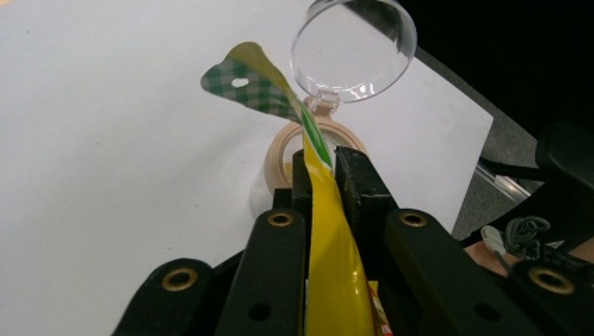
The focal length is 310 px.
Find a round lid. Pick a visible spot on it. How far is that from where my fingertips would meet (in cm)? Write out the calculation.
Where the fingertips would meet: pixel (324, 173), depth ≈ 11.2 cm
Round lid: pixel (374, 59), depth ≈ 21.0 cm
Forward = object depth - fingertip depth = 21.0 - 11.2 = 9.8 cm
Right of the fingertips ≈ 4.4 cm
Down from the fingertips ≈ -7.7 cm
Straight-line distance = √(forward² + right² + down²) = √(9.8² + 4.4² + (-7.7)²) = 13.2 cm
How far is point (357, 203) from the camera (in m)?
0.081
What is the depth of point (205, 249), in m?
0.260
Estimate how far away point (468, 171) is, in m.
0.383
